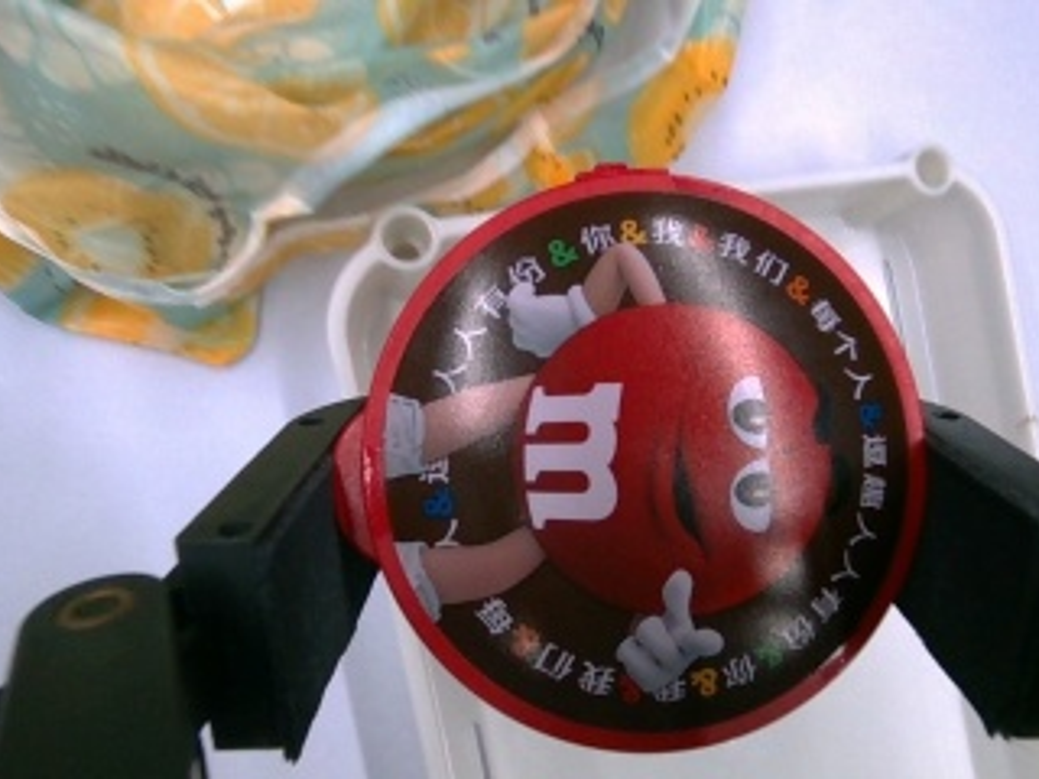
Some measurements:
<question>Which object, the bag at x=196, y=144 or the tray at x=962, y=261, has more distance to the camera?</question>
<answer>the tray</answer>
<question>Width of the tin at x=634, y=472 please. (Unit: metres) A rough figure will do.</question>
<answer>0.06 metres</answer>
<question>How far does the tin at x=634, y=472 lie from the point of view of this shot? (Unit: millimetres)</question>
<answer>78 millimetres</answer>
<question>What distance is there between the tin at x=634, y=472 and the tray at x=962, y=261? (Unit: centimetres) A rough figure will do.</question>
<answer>21 centimetres</answer>
